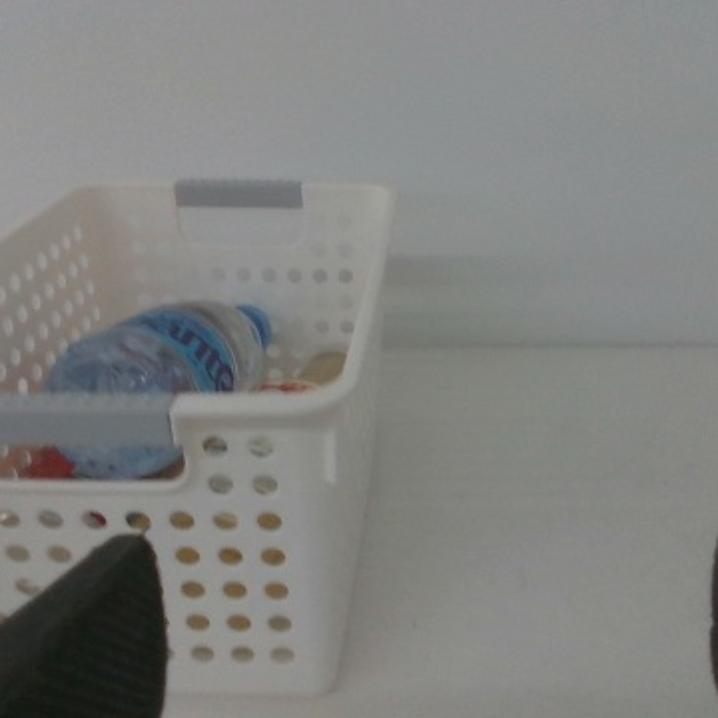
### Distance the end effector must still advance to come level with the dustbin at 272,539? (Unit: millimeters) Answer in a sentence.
The fingertips would come level with the dustbin at 272,539 after a forward move of 163 millimeters.

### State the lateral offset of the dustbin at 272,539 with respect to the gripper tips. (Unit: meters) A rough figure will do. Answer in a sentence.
The sideways correction needed to align the end effector with the dustbin at 272,539 is 0.05 meters left.

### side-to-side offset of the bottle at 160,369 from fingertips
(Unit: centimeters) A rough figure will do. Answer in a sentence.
Taken left-right from the claw, the bottle at 160,369 is located 11 centimeters left.

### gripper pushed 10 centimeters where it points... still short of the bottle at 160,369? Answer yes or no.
yes

